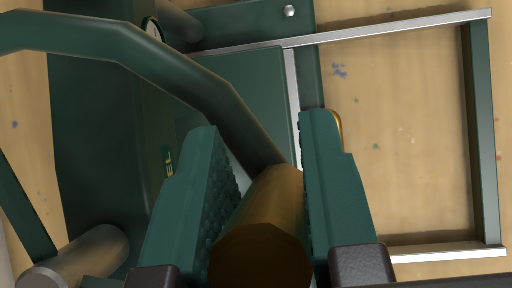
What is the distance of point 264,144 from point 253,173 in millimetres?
13

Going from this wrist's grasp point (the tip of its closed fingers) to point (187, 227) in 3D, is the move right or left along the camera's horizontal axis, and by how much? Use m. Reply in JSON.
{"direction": "left", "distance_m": 0.020}

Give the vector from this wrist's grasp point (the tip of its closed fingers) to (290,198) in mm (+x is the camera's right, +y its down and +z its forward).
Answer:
(6, 9, -20)

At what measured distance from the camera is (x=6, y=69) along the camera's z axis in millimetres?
552

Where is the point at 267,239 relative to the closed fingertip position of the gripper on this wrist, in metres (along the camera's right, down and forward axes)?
(-0.002, 0.015, -0.046)

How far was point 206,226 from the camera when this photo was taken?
95 millimetres

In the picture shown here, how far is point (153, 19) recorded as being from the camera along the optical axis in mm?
262

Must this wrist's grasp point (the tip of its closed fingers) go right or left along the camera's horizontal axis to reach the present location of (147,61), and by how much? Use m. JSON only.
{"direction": "left", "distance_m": 0.048}

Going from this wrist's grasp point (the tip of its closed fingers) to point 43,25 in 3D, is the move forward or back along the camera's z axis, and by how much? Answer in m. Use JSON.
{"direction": "forward", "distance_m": 0.030}

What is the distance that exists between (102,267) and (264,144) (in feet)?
0.377

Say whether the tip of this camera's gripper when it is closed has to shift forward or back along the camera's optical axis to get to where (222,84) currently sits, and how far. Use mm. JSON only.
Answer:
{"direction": "forward", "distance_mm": 27}

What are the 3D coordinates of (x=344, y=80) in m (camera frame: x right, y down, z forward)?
(0.113, -0.081, 0.495)

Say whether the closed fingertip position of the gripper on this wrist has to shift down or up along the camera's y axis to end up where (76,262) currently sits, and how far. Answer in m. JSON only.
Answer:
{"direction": "down", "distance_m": 0.051}

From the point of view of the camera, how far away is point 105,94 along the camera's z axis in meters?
0.235

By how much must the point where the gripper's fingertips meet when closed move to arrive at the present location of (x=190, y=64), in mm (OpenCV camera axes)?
(-31, -39, 28)

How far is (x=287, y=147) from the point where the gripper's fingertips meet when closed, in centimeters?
28.3

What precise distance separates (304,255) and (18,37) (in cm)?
15.3

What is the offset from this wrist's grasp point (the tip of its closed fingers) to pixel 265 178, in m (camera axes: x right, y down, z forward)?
(-0.001, 0.006, 0.001)

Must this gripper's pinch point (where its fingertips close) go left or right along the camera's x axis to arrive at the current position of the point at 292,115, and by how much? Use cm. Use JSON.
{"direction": "right", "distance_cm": 3.9}

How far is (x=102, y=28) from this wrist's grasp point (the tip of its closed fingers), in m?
0.090
